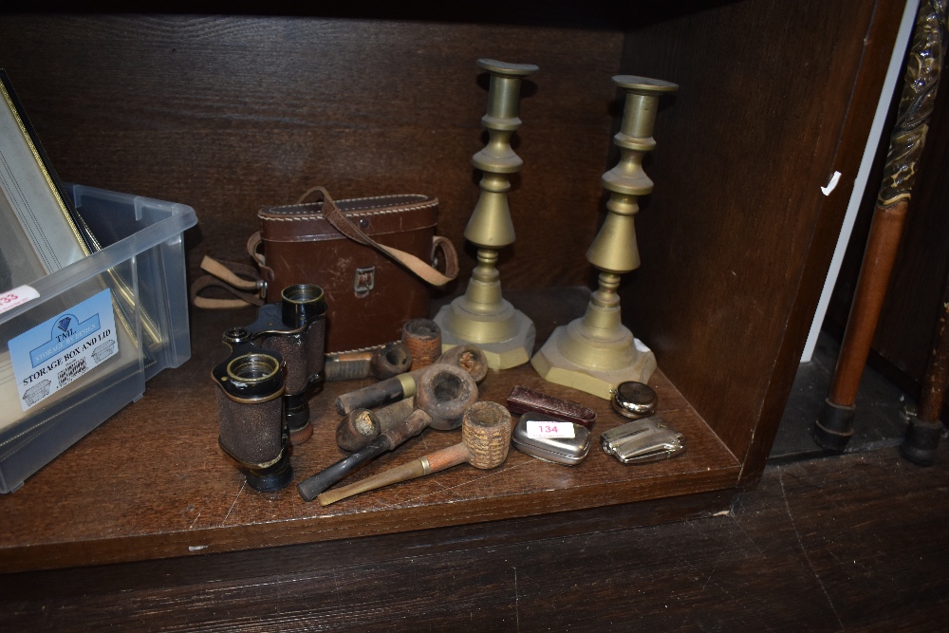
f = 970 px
length of the brass candlestick seen at (613, 254) - 27.4 cm
the tobacco pipe seen at (471, 451) estimated length - 15.2 cm
the leather binocular case seen at (358, 261) - width - 17.8 cm
true length of the silver vesta case seen at (642, 441) - 6.5 cm
physical length of the binoculars seen at (271, 384) - 14.4 cm
closest between the binoculars seen at (271, 384) and the silver vesta case seen at (642, 441) - the binoculars
